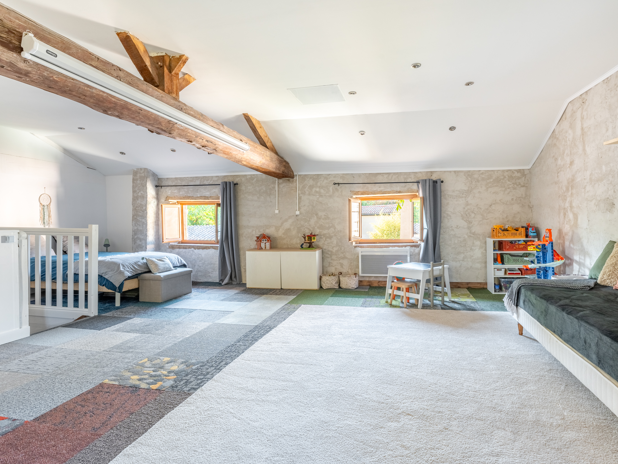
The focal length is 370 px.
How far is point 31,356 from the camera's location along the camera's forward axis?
327cm

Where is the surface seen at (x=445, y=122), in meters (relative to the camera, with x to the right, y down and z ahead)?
(1.90, -1.53, 5.12)

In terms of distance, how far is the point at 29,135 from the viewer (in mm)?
6381

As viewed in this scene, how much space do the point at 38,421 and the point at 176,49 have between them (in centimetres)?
298

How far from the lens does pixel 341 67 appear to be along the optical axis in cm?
362

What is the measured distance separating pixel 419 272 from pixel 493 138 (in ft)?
7.84

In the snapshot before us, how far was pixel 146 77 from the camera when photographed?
3450 millimetres

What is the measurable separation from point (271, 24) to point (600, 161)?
12.1ft

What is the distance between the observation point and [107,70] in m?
2.77

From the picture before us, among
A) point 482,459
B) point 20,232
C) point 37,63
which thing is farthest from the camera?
point 20,232

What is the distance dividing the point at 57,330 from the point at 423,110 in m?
5.06

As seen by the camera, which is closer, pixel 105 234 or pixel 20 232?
pixel 20 232

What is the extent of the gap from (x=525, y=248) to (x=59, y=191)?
8107 millimetres

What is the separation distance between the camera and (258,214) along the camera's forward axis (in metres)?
7.16

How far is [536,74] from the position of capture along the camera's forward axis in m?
3.74

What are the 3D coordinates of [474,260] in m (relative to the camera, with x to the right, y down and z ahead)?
(2.88, 0.50, 6.36)

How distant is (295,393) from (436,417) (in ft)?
2.96

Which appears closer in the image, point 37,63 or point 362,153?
point 37,63

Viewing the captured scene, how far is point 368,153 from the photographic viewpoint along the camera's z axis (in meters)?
6.16

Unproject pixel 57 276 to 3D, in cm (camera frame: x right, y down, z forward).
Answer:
(-296, 53, 445)

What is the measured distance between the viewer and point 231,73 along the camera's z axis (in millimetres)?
3791

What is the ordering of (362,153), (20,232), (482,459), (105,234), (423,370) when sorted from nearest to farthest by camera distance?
(482,459) < (423,370) < (20,232) < (362,153) < (105,234)

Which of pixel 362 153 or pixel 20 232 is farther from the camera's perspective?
pixel 362 153
